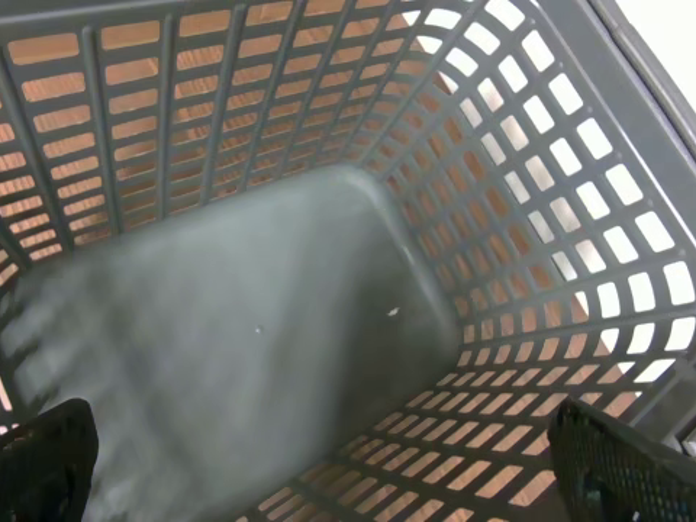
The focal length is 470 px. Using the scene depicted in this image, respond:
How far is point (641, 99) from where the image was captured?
11.07 inches

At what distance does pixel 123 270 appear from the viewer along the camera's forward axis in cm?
36.7

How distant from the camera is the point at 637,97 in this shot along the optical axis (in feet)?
0.93

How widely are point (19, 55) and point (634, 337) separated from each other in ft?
1.20

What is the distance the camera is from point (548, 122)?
0.33m

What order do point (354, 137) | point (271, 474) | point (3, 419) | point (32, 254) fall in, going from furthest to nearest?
1. point (354, 137)
2. point (271, 474)
3. point (32, 254)
4. point (3, 419)

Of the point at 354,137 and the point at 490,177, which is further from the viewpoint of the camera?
the point at 354,137

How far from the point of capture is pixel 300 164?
1.396 ft

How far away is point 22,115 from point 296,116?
0.599 feet

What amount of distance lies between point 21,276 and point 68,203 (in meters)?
0.09

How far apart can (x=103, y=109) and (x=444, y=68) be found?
9.65 inches

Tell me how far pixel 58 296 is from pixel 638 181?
408mm

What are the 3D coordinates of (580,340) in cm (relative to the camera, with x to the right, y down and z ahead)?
(16.6, 5.7, 34.6)

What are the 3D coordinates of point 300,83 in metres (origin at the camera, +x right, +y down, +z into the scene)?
(-0.032, -0.118, 0.310)

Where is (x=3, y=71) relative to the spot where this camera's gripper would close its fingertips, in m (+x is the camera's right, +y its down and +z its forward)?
(-0.136, -0.113, 0.090)

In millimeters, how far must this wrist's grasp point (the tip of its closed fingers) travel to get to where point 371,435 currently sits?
306

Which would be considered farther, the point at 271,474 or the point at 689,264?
the point at 271,474

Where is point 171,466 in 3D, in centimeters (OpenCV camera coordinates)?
(-13.1, 15.2, 33.9)

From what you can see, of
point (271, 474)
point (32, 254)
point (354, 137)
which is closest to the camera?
point (32, 254)

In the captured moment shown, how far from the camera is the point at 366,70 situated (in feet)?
1.11

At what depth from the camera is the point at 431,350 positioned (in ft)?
1.47

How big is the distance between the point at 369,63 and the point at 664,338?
0.26 metres

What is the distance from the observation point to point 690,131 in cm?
27.5

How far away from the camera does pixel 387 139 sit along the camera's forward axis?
1.435ft

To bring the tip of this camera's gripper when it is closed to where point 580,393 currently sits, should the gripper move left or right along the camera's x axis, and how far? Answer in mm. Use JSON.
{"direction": "right", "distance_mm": 147}

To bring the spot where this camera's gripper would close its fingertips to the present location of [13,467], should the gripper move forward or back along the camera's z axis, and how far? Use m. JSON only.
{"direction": "back", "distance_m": 0.025}

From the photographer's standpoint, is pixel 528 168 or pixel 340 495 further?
pixel 528 168
